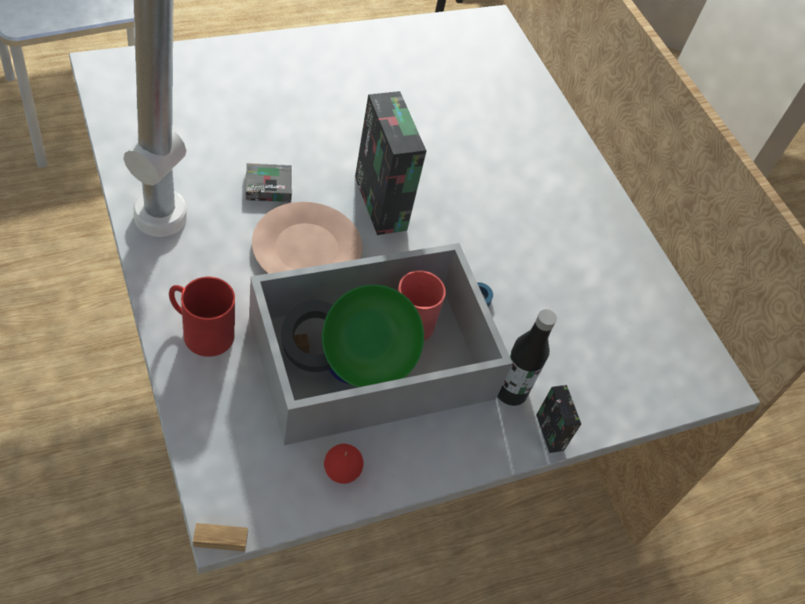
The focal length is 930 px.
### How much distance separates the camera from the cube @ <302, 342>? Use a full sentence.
From the lens, the cube @ <302, 342> is about 1.60 meters away.

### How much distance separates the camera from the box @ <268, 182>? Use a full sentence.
From the lens, the box @ <268, 182> is about 1.81 meters away.

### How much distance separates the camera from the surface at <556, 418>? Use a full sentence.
From the lens, the surface at <556, 418> is about 1.54 meters away.

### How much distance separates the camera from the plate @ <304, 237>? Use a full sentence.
From the lens, the plate @ <304, 237> is about 1.77 meters away.

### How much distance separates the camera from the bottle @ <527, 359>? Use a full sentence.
From the lens, the bottle @ <527, 359> is about 1.51 meters away.

